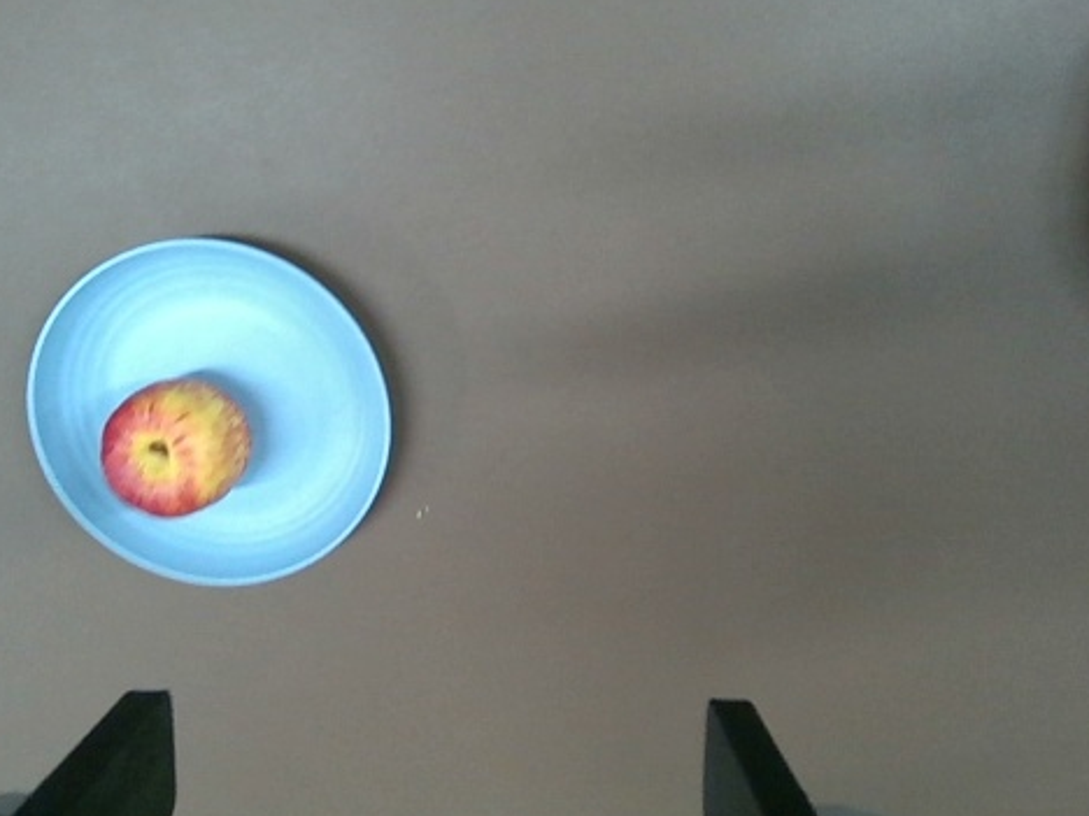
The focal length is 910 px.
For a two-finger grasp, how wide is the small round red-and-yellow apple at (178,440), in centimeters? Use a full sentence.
The real width of the small round red-and-yellow apple at (178,440) is roughly 7.3 centimeters.
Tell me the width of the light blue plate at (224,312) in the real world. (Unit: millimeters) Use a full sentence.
From the image, the width of the light blue plate at (224,312) is estimated at 201 millimeters.
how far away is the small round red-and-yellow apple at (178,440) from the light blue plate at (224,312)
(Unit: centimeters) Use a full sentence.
The distance of the light blue plate at (224,312) from the small round red-and-yellow apple at (178,440) is about 8.1 centimeters.
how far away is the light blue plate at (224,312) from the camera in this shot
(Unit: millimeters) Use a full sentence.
The camera is separated from the light blue plate at (224,312) by 496 millimeters.
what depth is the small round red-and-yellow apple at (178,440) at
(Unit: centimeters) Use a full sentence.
The small round red-and-yellow apple at (178,440) appears at a camera distance of 45.6 centimeters.
